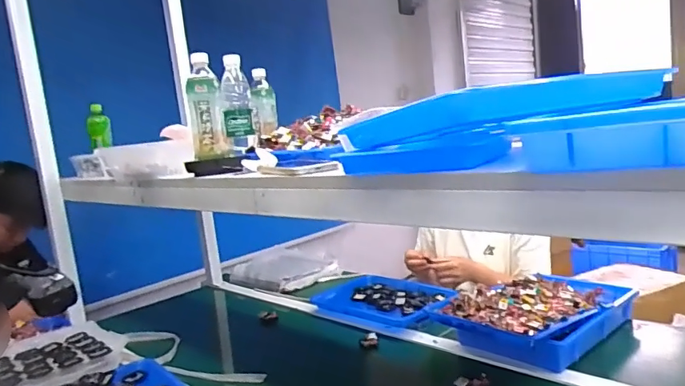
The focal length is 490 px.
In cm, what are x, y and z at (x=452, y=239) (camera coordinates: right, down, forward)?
(31.3, 13.1, 140.7)

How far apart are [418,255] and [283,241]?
31.99 inches

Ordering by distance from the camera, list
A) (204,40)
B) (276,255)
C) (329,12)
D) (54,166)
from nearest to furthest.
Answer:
1. (54,166)
2. (204,40)
3. (276,255)
4. (329,12)

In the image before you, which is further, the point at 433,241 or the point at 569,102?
the point at 433,241

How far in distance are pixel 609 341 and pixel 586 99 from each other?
2.003 feet

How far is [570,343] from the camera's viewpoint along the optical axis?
0.854m

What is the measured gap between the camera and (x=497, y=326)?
33.31 inches

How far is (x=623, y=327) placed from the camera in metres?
1.011

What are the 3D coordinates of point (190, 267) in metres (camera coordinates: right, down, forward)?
(-0.720, 0.353, 2.336)

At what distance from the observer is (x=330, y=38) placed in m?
2.414

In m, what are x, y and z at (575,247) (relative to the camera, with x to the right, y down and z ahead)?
(1.247, 0.293, 2.646)

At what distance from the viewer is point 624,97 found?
56.5cm

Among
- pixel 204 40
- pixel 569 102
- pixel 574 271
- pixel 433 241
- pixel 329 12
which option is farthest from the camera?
pixel 574 271

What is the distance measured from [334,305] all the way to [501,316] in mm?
475

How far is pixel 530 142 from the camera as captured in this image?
39.3 cm

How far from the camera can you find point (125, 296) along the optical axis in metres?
1.842

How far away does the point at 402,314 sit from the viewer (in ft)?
3.701

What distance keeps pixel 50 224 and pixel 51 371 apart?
0.406 metres

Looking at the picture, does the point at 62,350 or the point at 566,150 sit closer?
the point at 566,150

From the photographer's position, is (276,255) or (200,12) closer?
(200,12)

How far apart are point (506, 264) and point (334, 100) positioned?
144.6 cm

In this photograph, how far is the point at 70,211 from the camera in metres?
1.294

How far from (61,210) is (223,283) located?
52.3cm
